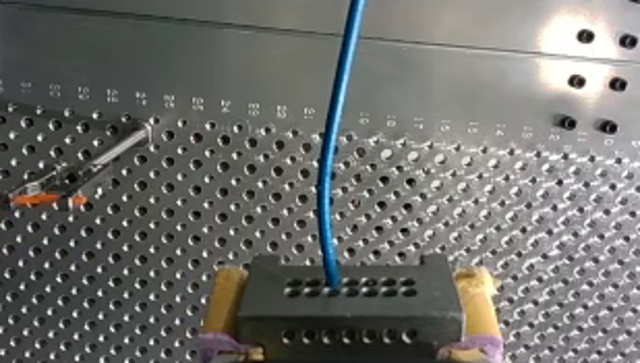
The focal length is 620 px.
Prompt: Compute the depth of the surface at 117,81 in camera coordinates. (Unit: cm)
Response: 44.8

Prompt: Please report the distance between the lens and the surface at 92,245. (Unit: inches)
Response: 19.0

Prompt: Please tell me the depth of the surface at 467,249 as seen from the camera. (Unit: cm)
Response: 48.0

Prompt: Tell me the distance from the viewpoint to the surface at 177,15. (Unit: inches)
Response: 17.1

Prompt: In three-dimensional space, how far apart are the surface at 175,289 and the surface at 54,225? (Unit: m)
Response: 0.101

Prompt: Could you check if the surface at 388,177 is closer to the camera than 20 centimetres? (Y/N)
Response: N

